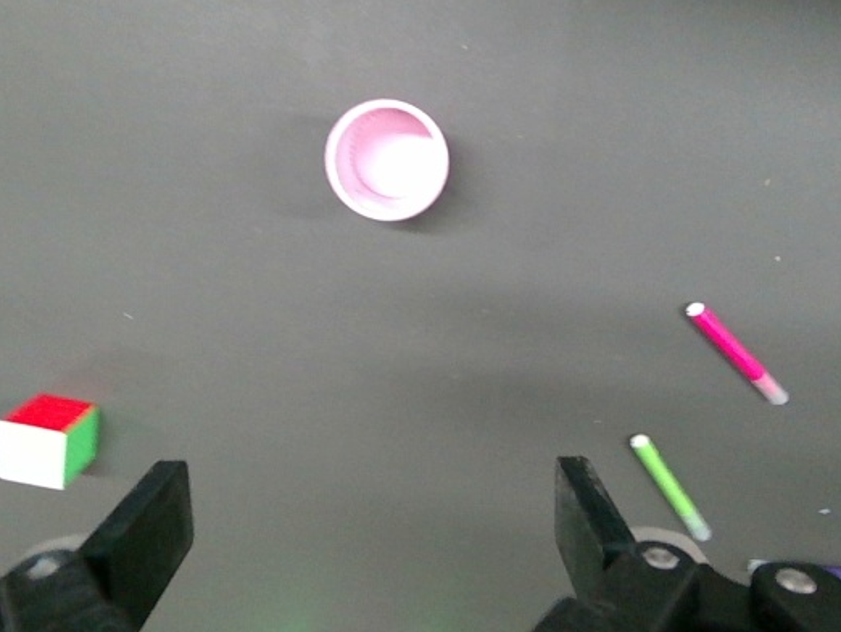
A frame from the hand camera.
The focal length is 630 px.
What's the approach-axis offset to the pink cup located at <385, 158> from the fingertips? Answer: 39.5 centimeters ahead.
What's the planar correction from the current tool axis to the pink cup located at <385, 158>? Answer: It's 1.5 centimeters to the left and 11.9 centimeters up.
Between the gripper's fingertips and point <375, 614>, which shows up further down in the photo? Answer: In the photo, point <375, 614> appears further down.
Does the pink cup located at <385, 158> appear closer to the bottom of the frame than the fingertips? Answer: No.
